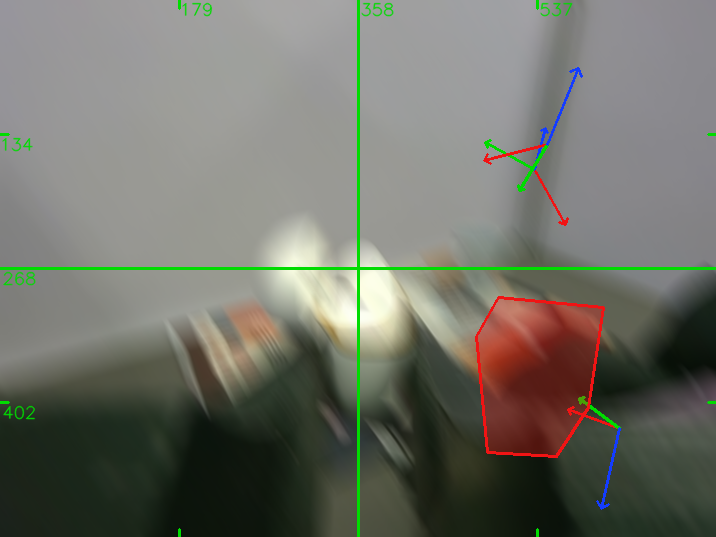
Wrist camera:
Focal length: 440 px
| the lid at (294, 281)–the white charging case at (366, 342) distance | 0.022 m. |
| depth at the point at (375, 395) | 0.110 m. |
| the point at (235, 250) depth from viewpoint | 0.697 m. |
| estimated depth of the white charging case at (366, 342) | 0.104 m. |
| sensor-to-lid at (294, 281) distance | 0.103 m. |
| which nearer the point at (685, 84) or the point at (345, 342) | The point at (345, 342). |
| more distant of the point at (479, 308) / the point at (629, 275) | The point at (629, 275). |
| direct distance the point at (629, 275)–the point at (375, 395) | 0.934 m. |
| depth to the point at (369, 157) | 0.765 m. |
